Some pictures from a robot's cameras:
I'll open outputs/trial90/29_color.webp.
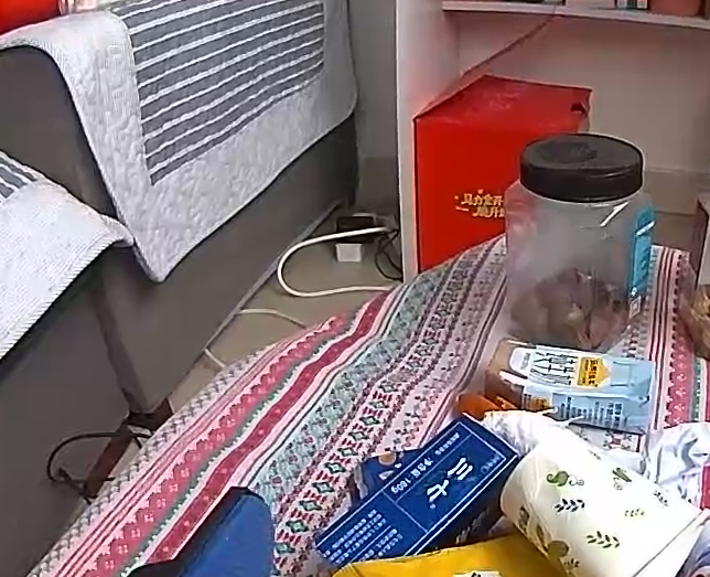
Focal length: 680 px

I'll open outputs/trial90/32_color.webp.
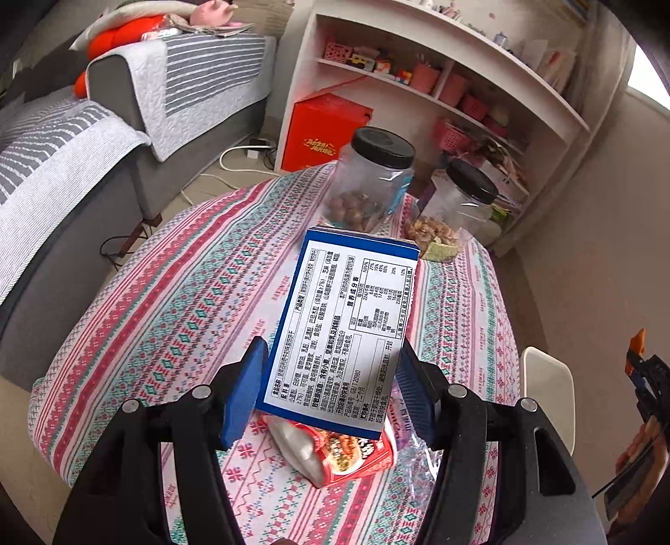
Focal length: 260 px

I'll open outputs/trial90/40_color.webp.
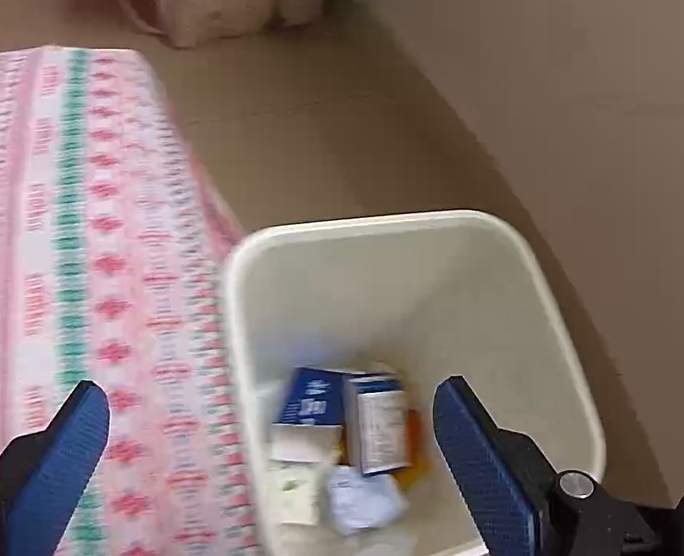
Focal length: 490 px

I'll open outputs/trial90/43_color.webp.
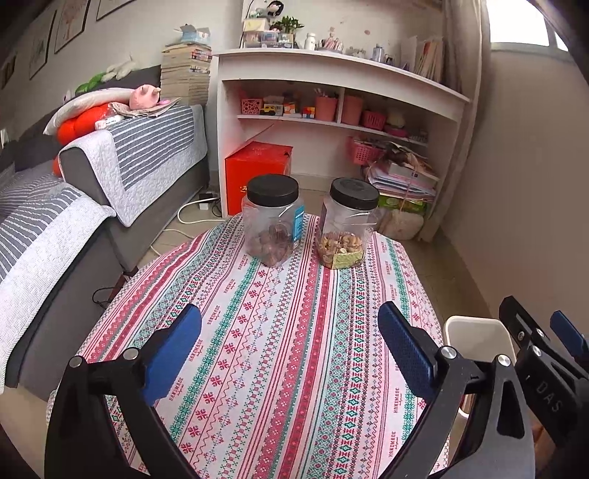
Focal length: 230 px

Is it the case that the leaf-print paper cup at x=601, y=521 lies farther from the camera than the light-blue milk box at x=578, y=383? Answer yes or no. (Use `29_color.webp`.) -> No.
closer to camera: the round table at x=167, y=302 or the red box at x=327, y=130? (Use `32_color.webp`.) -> It looks like the round table is nearer.
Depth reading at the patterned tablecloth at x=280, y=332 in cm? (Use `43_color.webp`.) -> It's 34.3 cm away.
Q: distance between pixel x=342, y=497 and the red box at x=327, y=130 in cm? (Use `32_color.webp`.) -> roughly 96.0 cm
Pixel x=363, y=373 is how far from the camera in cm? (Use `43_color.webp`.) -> Depth: 28.8 cm.
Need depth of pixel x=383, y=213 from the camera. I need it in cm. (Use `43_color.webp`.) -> I'd say 97.6 cm.
